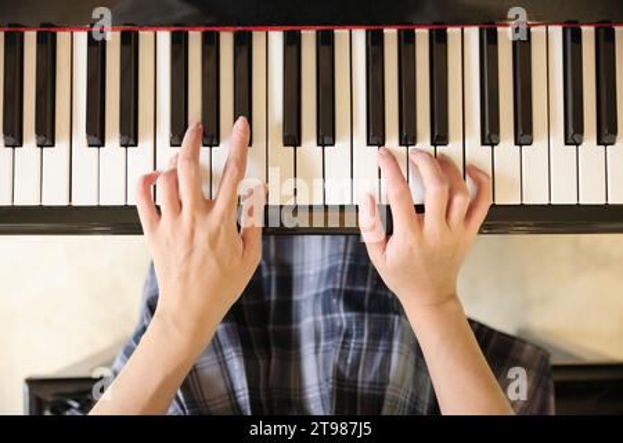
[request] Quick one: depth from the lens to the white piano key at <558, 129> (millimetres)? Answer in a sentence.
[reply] It's 851mm away.
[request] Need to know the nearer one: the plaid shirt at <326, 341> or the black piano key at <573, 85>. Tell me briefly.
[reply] the black piano key
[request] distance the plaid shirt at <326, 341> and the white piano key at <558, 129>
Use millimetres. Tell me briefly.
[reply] ~306mm
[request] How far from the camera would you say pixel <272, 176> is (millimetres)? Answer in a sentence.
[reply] Pixel <272, 176> sits about 855mm away.
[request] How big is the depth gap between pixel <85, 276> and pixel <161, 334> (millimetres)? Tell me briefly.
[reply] Approximately 236mm.
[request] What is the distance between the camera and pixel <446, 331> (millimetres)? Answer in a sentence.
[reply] It's 854mm away.
